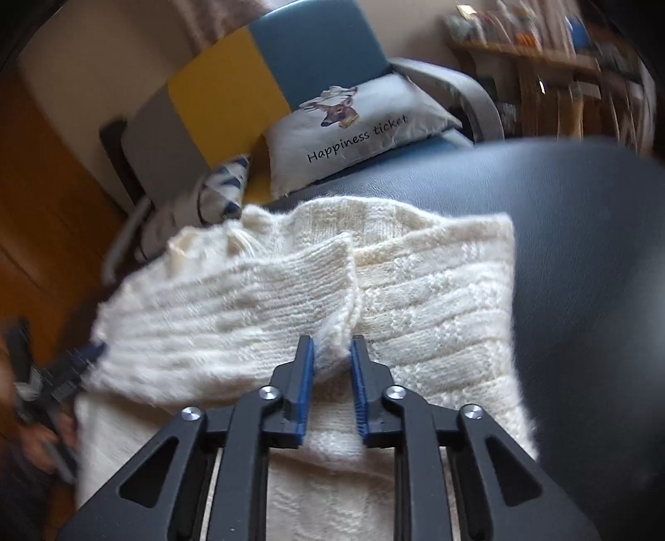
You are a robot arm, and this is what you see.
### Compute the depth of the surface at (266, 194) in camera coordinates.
0.710 metres

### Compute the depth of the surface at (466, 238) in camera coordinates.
0.123 metres

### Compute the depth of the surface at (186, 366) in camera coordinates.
0.149 metres

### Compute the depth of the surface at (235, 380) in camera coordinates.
0.126 metres

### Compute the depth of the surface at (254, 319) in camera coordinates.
0.149 metres

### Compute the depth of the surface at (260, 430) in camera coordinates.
0.063 metres

